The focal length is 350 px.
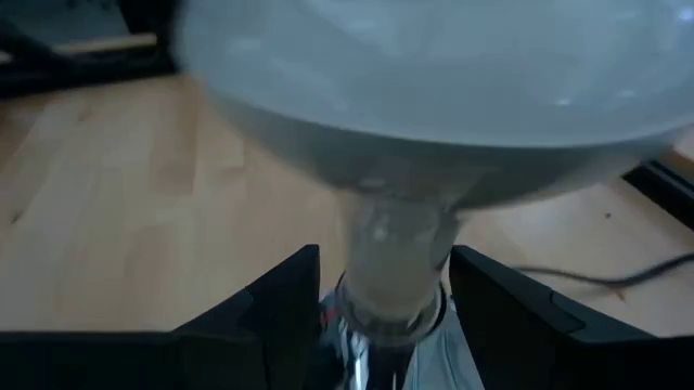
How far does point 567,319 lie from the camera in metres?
0.064

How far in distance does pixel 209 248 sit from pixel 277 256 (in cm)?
4.9

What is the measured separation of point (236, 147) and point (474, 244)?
0.226m

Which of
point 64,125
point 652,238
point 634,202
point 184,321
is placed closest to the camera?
point 184,321

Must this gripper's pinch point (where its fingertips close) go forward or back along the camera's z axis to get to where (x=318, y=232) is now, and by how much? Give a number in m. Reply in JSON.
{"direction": "forward", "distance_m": 0.146}

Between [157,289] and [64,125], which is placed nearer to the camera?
[157,289]

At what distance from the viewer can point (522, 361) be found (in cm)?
7.0

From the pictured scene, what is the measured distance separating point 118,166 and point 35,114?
0.170 metres

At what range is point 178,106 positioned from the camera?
1.299ft

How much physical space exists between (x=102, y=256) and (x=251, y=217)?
0.336 feet

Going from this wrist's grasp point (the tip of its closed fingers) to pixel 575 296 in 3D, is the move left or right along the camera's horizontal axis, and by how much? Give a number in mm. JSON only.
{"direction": "right", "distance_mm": 123}

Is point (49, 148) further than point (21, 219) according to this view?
Yes

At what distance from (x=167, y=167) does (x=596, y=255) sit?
0.342 metres

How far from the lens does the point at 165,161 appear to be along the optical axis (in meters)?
0.321

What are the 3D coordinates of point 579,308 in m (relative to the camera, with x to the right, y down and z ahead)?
(0.043, 0.021, 0.068)

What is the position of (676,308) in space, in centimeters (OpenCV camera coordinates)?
(18.7, 6.3, 20.4)

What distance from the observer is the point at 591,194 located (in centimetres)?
27.7

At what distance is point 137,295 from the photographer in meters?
0.220

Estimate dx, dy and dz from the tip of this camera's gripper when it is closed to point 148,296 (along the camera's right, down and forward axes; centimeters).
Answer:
(-13.7, 4.2, 11.0)

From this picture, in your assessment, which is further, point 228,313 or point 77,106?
point 77,106

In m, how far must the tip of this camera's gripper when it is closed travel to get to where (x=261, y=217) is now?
0.177

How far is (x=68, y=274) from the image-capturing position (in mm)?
233

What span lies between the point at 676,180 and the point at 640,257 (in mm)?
77

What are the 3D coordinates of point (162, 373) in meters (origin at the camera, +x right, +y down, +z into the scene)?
(-0.020, 0.019, 0.038)

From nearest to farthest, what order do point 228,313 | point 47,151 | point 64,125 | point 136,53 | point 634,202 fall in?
point 228,313
point 634,202
point 47,151
point 64,125
point 136,53

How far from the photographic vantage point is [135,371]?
0.124 ft

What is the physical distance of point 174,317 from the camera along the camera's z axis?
8.20 inches
